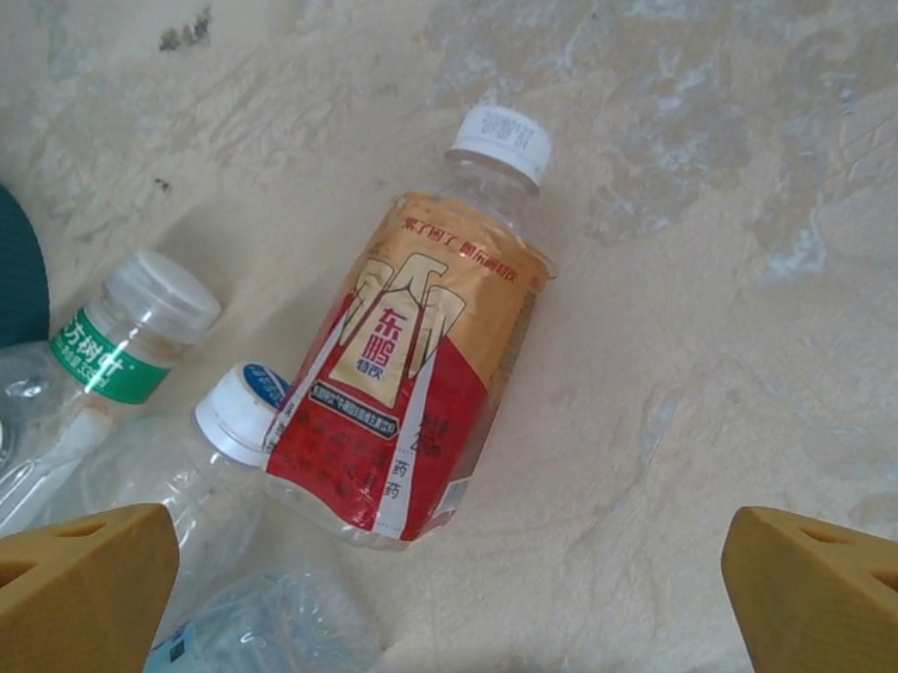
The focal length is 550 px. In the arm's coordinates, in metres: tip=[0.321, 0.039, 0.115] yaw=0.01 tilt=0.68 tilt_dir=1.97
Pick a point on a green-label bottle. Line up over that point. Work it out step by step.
Green-label bottle: at (111, 344)
Spot straight below the gripper: (538, 475)
Offset right in the picture ≈ -0.149 m
Offset up in the picture ≈ 0.045 m
Picture right, in the arm's axes = (cos(yaw), sin(yaw)) = (cos(0.01), sin(0.01)) = (1.000, 0.010)
Picture up, in the arm's axes = (-sin(yaw), cos(yaw)) = (-0.010, 1.000)
Move = offset right * picture right + offset up * picture up = -0.149 * (1.000, 0.010) + 0.045 * (-0.010, 1.000) = (-0.149, 0.044) m
New position = tip + move = (0.321, 0.039) + (-0.149, 0.044) = (0.172, 0.083) m
Distance to move = sqrt((-0.149)^2 + 0.044^2) = 0.155 m
Already lined up (within 0.02 m)? 0.155 >= 0.02, so no
